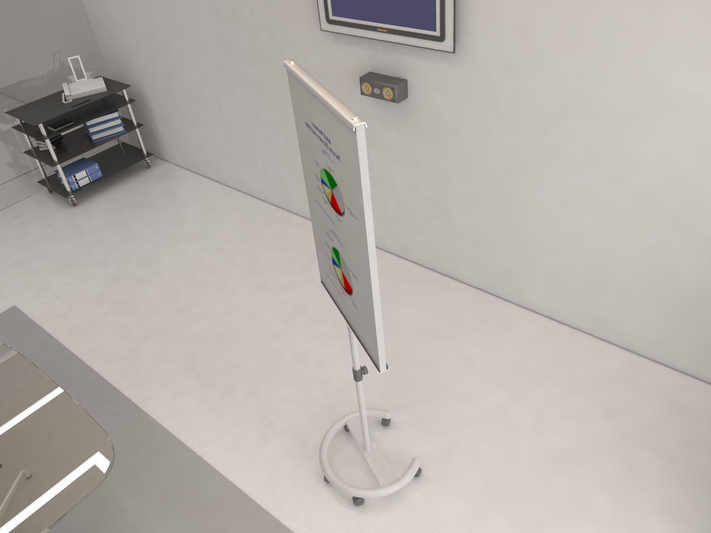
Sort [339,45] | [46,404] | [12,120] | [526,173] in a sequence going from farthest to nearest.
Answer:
[12,120] → [339,45] → [526,173] → [46,404]

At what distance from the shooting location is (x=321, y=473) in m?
3.29

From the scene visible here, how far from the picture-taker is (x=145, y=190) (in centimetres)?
595

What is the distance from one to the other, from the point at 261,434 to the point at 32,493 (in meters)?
1.28

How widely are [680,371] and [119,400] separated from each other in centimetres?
338

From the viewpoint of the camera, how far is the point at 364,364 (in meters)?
3.89

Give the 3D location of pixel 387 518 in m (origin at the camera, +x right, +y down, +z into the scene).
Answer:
(0.16, 1.25, 3.05)

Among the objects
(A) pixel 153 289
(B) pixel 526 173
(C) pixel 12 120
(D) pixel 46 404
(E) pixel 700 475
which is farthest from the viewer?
(C) pixel 12 120

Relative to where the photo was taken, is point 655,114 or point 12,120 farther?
point 12,120

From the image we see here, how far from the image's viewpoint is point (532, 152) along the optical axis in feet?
11.4

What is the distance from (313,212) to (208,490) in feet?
5.46

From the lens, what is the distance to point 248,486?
3.27 meters

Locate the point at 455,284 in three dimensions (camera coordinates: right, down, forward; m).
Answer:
(0.71, 0.13, 4.42)

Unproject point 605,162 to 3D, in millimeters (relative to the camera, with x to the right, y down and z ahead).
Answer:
(1308, -544, 3228)

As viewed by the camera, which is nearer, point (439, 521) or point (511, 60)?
point (439, 521)

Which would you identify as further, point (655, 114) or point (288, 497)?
point (288, 497)

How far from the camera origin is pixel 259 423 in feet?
11.8

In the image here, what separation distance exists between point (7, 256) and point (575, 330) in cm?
460

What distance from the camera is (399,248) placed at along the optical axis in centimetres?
469

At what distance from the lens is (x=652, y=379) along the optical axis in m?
3.58

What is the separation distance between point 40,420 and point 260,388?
4.30 feet

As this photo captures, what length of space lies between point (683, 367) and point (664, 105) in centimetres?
158

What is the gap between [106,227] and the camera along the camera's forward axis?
5.48m
